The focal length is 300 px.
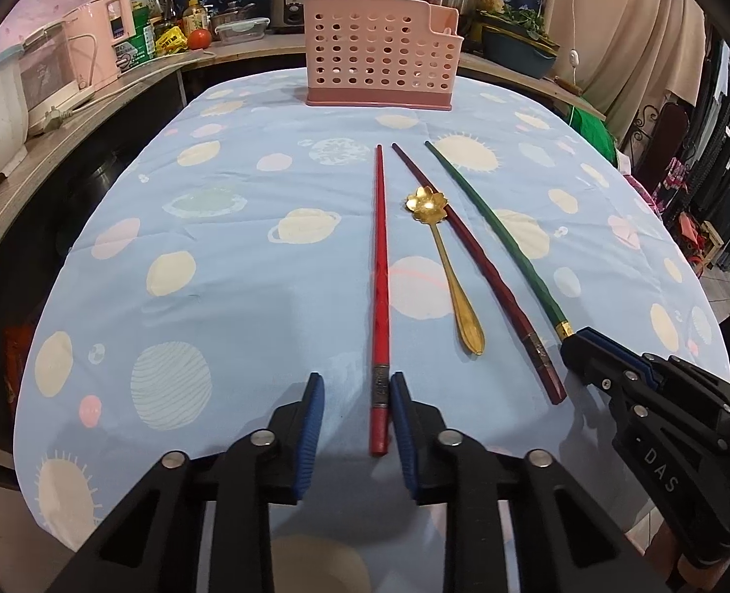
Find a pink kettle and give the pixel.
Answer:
(105, 37)

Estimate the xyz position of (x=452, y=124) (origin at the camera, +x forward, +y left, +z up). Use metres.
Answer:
(0.287, -0.098, 0.192)

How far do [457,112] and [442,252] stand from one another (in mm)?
261

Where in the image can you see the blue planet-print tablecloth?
(237, 258)

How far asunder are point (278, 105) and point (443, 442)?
15.18 inches

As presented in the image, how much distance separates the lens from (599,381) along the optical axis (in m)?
0.110

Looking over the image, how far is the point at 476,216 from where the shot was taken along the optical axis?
198 mm

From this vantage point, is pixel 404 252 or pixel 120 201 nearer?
pixel 404 252

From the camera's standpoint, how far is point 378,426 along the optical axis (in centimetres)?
11.5

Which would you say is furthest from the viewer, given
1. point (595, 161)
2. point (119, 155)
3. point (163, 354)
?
point (119, 155)

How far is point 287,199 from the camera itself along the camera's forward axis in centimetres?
19.6

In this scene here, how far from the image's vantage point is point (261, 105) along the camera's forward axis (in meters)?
0.310

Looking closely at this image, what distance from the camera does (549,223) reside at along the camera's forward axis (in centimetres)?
20.4

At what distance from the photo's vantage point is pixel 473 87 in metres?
0.430

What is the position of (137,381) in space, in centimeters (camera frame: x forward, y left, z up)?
(11.6, 11.5, -4.3)

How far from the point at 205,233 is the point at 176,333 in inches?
2.88

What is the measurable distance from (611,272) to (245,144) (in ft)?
1.111

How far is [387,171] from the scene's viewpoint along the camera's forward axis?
0.728 feet

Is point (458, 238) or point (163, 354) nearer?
point (163, 354)
